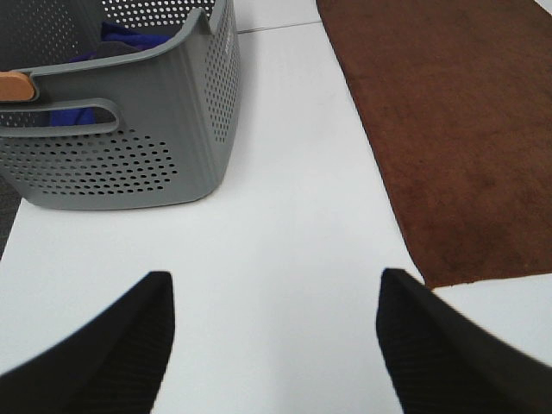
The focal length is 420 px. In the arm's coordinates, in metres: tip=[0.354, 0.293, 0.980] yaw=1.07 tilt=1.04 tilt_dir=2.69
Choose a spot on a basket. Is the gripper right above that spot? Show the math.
Basket: at (129, 164)
Spot straight below the gripper: below the image
Error right in the image ≈ -0.150 m
Error up in the image ≈ 0.224 m
Image right, in the arm's axes = (cos(yaw), sin(yaw)) = (cos(1.07), sin(1.07)) = (0.480, 0.877)
Image up, in the arm's axes = (-sin(yaw), cos(yaw)) = (-0.877, 0.480)
Move = error right × image right + error up × image up = -0.150 × (0.480, 0.877) + 0.224 × (-0.877, 0.480) = (-0.268, -0.024) m
Goal = tip + move = (0.354, 0.293) + (-0.268, -0.024) = (0.086, 0.269) m
Distance to move = √((-0.268)² + (-0.024)²) = 0.269 m
Lined up (within 0.02 m)? 0.269 ≥ 0.02, so no
